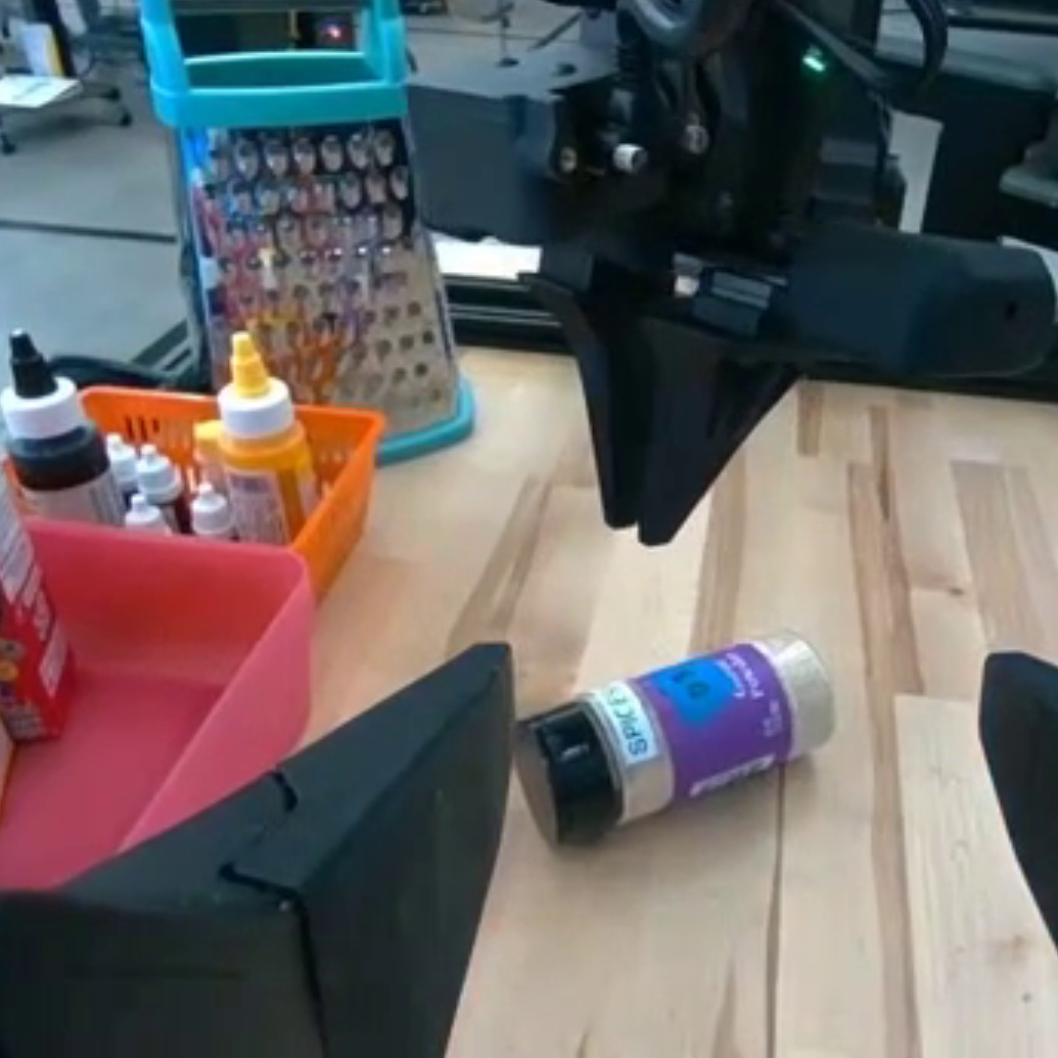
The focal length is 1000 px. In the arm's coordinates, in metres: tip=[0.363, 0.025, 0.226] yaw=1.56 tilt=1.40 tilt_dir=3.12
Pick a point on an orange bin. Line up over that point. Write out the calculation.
Orange bin: pixel (335, 443)
Going straight down, the gripper lands: below the image
Error right in the image ~ -0.162 m
Error up in the image ~ 0.348 m
Image right, in the arm's axes = (cos(yaw), sin(yaw)) = (cos(1.56), sin(1.56)) = (0.011, 1.000)
Image up, in the arm's axes = (-sin(yaw), cos(yaw)) = (-1.000, 0.011)
Move = error right * image right + error up * image up = -0.162 * (0.011, 1.000) + 0.348 * (-1.000, 0.011) = (-0.350, -0.158) m
Target = tip + move = (0.363, 0.025) + (-0.350, -0.158) = (0.013, -0.133) m
Length of the move = sqrt((-0.350)**2 + (-0.158)**2) = 0.384 m
Lined up to begin with (within 0.02 m)? 0.384 >= 0.02, so no
